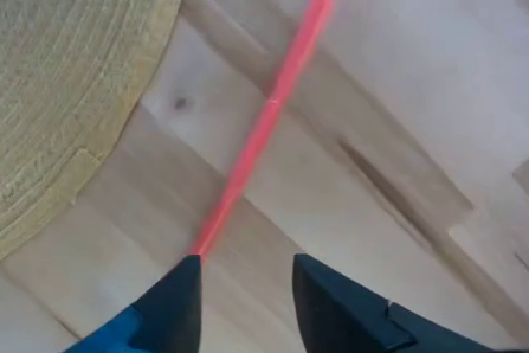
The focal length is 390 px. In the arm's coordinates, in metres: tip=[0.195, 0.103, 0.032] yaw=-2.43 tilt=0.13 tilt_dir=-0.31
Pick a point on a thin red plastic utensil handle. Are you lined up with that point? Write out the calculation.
Thin red plastic utensil handle: at (236, 188)
Where the gripper would land: (254, 229)
Gap right in the picture ~ -0.008 m
Gap up in the picture ~ 0.016 m
Picture right, in the arm's axes = (cos(yaw), sin(yaw)) = (cos(-2.43), sin(-2.43)) = (-0.757, -0.653)
Picture up, in the arm's axes = (-sin(yaw), cos(yaw)) = (0.653, -0.757)
Move = gap right * picture right + gap up * picture up = -0.008 * (-0.757, -0.653) + 0.016 * (0.653, -0.757) = (0.017, -0.007) m
Target = tip + move = (0.195, 0.103) + (0.017, -0.007) = (0.212, 0.096) m
Distance to move = sqrt(0.017**2 + (-0.007)**2) = 0.018 m
Lined up (within 0.02 m)? 0.018 < 0.02, so yes
